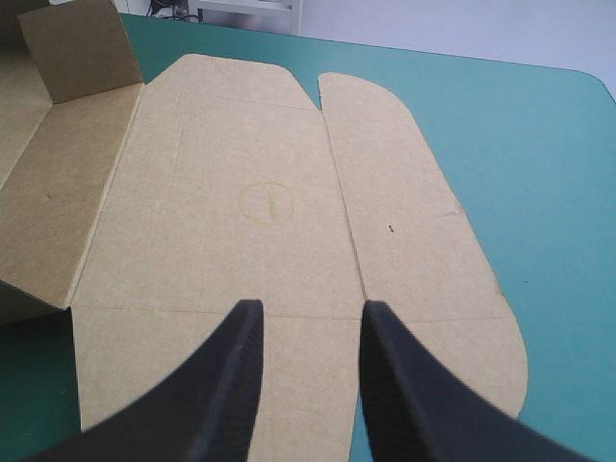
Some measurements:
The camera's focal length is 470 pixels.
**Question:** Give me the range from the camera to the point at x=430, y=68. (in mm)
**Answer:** I'd say 613 millimetres.

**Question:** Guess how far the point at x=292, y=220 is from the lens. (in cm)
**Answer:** It's about 37.8 centimetres away.

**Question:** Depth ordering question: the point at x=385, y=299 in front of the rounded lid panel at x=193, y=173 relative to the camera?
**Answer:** yes

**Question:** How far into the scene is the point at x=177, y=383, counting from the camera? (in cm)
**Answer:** It's 8.0 centimetres away.

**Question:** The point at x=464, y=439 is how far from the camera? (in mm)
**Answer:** Estimated at 65 millimetres.

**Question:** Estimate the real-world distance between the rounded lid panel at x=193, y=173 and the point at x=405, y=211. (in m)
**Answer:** It's about 0.184 metres.

